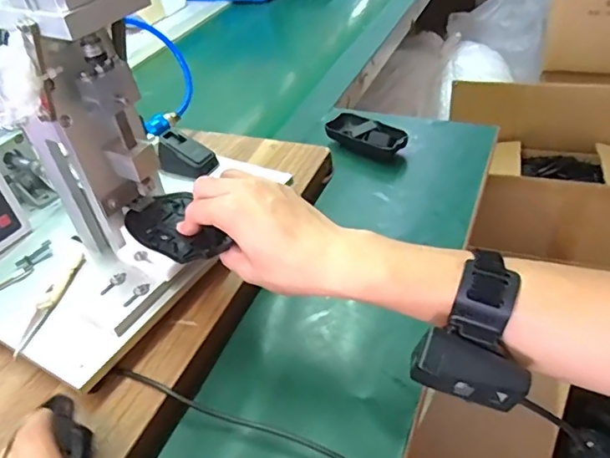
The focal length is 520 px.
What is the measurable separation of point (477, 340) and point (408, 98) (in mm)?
1145

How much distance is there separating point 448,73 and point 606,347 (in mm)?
1184

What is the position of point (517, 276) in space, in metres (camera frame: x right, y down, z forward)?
(0.138, 0.031, 0.336)

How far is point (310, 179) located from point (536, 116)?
0.82 metres

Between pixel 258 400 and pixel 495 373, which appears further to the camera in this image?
pixel 258 400

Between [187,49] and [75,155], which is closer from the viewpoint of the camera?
[75,155]

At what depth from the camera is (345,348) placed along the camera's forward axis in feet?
1.51

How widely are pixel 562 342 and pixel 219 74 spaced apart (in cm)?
114.4

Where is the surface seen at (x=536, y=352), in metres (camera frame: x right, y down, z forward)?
(0.150, 0.079, 0.333)

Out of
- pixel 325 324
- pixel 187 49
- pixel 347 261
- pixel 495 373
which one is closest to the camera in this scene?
pixel 495 373

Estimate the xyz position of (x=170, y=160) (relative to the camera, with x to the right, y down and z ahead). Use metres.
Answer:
(-0.154, -0.078, 0.593)

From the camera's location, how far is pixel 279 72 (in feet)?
4.41

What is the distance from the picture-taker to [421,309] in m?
0.35

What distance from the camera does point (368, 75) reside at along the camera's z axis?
3.054 feet

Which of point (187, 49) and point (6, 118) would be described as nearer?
point (6, 118)

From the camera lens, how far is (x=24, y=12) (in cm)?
33.6

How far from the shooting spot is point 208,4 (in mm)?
1277

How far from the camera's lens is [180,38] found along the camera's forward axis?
4.008ft

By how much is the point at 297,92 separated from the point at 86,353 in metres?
0.87

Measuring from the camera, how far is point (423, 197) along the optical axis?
595mm

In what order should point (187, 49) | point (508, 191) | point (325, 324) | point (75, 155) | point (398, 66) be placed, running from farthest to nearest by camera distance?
point (398, 66)
point (187, 49)
point (508, 191)
point (325, 324)
point (75, 155)

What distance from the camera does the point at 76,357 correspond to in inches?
16.25

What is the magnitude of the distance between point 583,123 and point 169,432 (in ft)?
3.88
